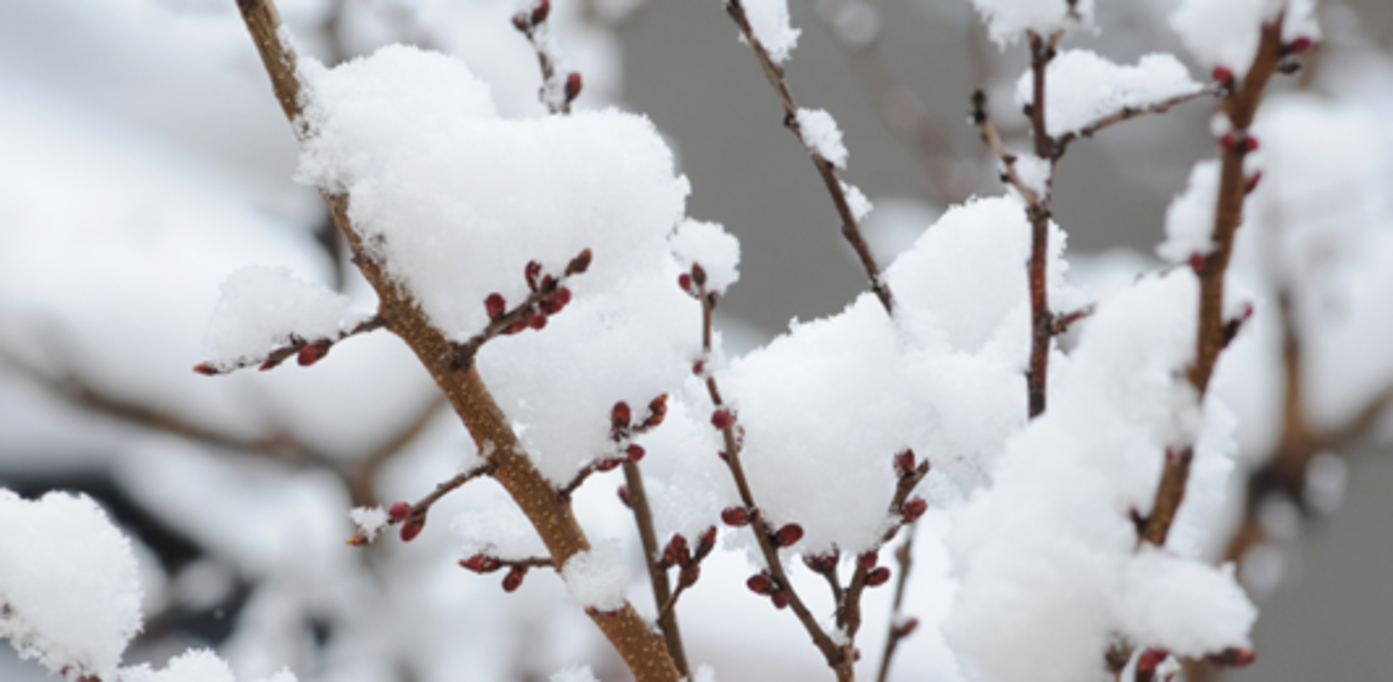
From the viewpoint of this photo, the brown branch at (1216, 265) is 231mm away.
